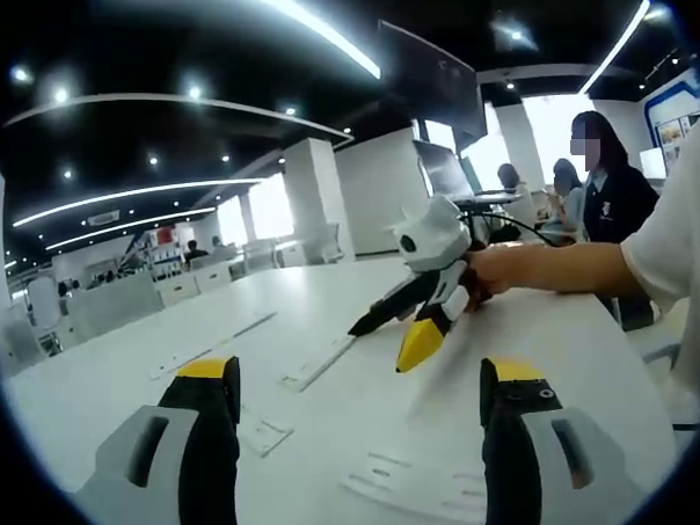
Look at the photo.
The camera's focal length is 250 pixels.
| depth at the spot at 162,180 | 3.7 m |
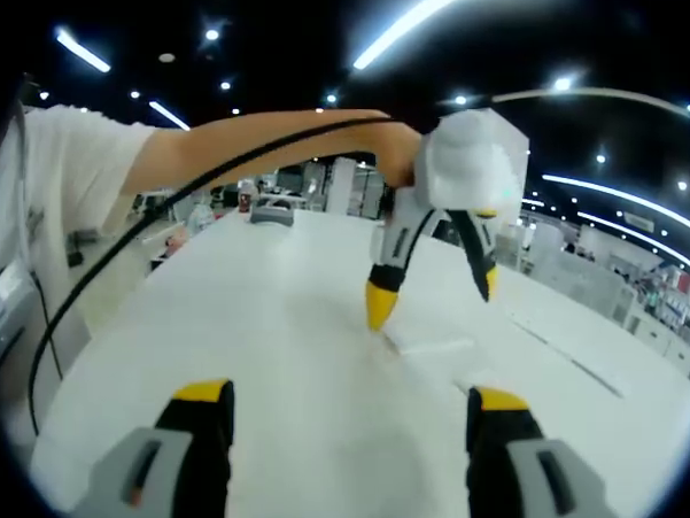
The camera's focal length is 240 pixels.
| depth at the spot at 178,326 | 0.2 m |
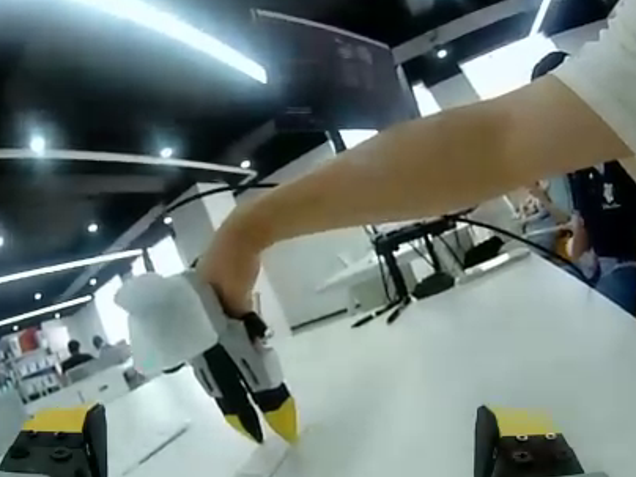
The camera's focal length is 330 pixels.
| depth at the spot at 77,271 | 4.7 m |
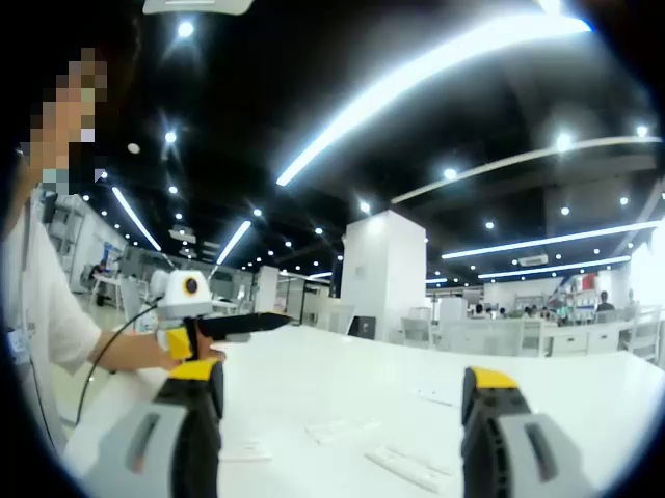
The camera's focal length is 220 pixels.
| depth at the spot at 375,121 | 1.9 m |
